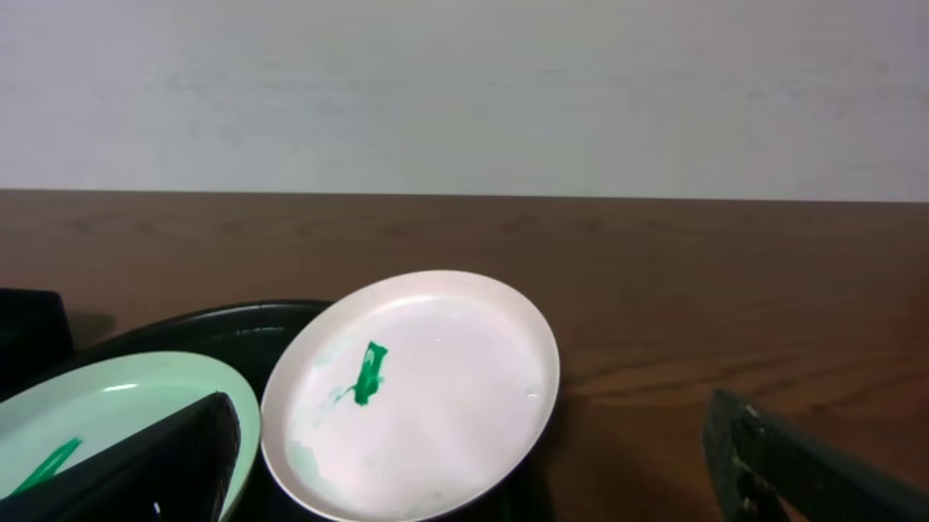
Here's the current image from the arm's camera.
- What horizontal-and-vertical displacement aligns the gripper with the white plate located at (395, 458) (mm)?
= 36 left, 137 down
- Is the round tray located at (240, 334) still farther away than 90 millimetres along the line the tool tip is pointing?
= yes
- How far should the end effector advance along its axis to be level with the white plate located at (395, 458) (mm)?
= 118
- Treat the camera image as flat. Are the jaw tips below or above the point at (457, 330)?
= below
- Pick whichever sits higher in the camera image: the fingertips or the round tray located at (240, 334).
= the round tray located at (240, 334)
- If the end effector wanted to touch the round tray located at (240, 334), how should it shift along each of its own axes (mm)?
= 172 left, 133 down, 233 forward
